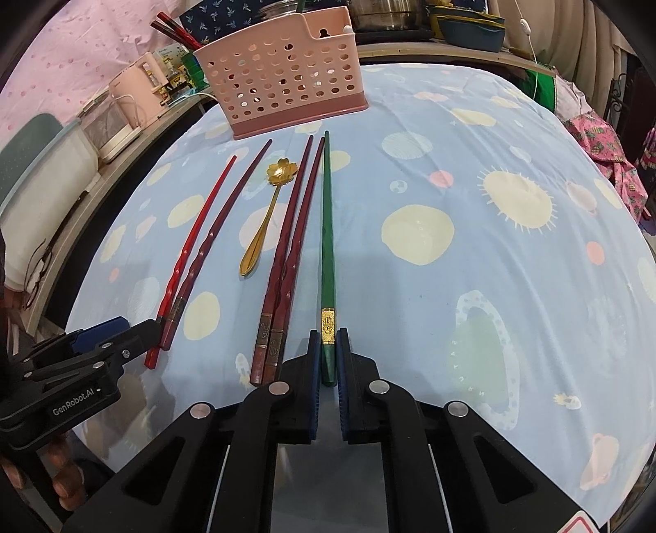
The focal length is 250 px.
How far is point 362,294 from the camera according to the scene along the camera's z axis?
136 millimetres

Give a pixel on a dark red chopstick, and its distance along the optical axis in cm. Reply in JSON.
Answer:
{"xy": [222, 215], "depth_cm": 20.0}

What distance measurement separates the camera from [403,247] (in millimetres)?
146

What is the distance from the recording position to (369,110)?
256mm

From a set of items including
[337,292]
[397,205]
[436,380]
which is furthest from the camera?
[397,205]

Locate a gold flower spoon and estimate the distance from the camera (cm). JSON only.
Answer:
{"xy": [267, 221], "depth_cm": 18.5}

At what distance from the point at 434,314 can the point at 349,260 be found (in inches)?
2.30

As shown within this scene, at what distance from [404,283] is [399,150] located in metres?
0.132

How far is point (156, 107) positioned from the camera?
0.534m

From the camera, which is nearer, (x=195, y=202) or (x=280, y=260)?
(x=280, y=260)

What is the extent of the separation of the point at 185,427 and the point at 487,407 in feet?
0.398

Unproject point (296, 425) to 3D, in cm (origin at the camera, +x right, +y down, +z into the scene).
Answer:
(-1.0, 4.3, 6.4)

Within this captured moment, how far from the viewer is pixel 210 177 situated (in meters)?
0.252

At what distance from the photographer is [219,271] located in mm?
170

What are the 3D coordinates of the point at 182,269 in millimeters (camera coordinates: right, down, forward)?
(-118, -5, 180)

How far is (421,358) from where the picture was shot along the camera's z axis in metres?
0.111

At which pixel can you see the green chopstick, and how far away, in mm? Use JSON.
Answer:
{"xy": [326, 226], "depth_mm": 166}

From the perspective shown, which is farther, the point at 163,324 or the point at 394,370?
the point at 163,324

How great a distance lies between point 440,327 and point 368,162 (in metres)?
0.147

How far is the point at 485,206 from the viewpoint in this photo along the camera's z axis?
148 mm

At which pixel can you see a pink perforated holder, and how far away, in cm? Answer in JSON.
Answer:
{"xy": [283, 78], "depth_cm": 22.4}
